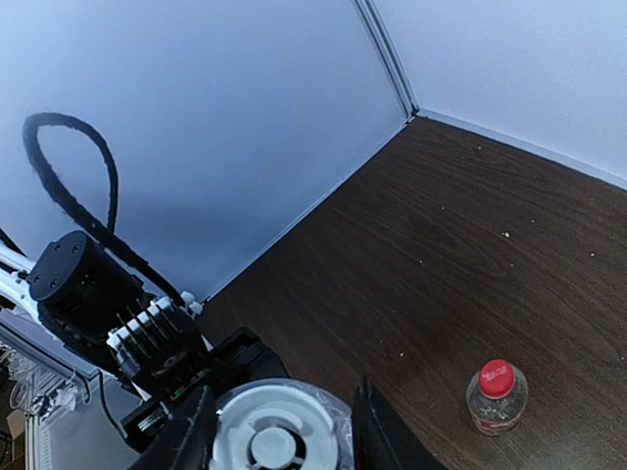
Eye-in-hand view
(1) Does the red cap appear on the right-hand side relative to the gripper? True or false?
Solution: True
(2) How far does the arm still need to advance before the fingertips are even with the red cap?
Solution: 4.4in
